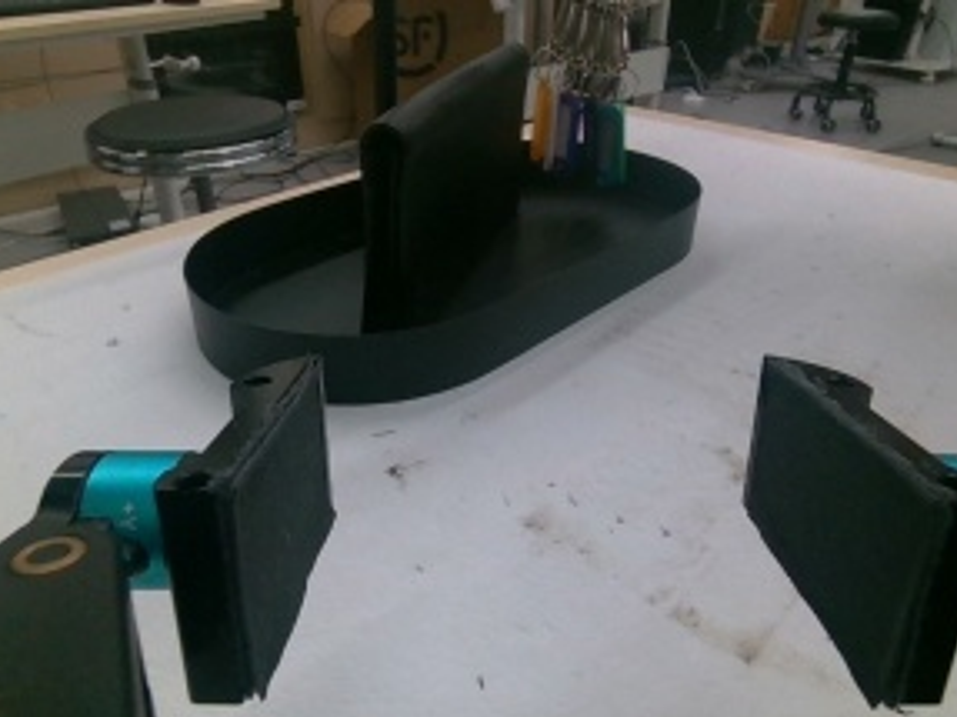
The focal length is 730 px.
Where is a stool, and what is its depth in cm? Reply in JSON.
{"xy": [175, 138], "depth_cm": 102.9}
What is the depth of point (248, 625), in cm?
7.6
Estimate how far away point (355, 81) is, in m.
2.630
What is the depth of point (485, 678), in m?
0.177
